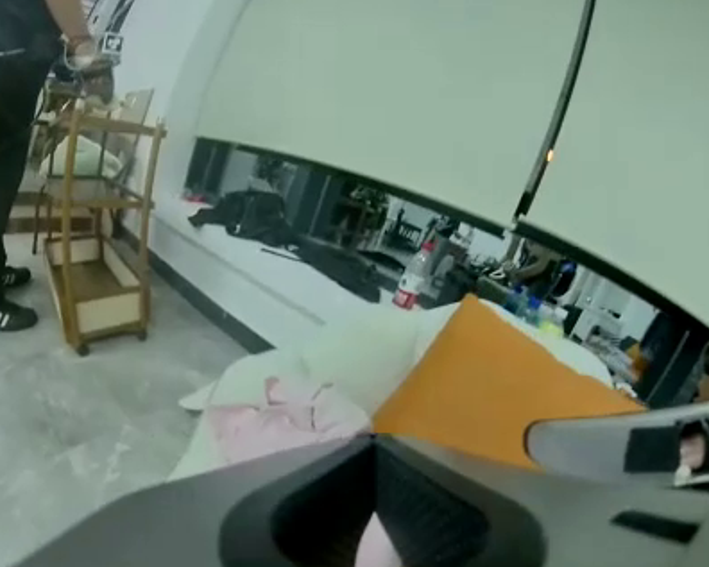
Need to know how much deeper point (203, 136) is than point (197, 347).
0.42 m
Which of these is closer to the viewer: point (446, 389) or point (208, 129)?
Point (446, 389)
How much extra depth does point (199, 199) have over point (455, 385)?
1.09 m
Measure how far point (197, 347) and point (455, 385) are from each other.
0.90 m
Give the 3D distance separating point (203, 136) and point (199, 199).
0.35 m
Estimate how far from the lens point (239, 152) is.
1.56 m
